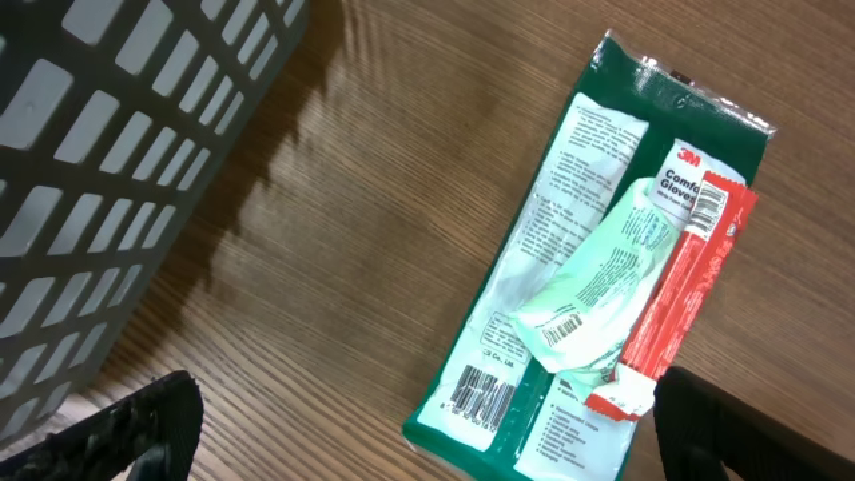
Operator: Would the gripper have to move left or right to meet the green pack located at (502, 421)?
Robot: Right, as far as I can tell.
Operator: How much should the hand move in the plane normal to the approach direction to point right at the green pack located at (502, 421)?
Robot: Move the gripper 0.046m right and 0.148m down.
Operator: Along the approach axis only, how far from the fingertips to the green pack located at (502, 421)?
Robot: 0.123m in the pointing direction.
